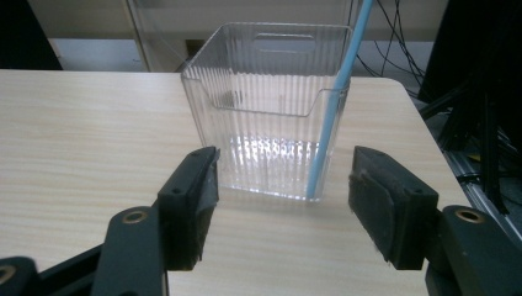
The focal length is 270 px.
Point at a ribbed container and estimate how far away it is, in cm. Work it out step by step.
Position in the image: (260, 74)
Edge pixels: (257, 192), (267, 23)
Apparent span = sqrt((267 - 257)^2 + (192 - 23)^2) = 169 px
Physical span: about 14.5 cm
Depth = focal length * physical span / apparent span = 270 * 14.5 / 169 = 23.2 cm
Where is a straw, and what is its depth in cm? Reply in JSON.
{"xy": [345, 72], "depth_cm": 15.9}
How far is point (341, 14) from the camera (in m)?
1.271
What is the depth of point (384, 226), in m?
0.078
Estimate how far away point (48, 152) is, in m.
0.293
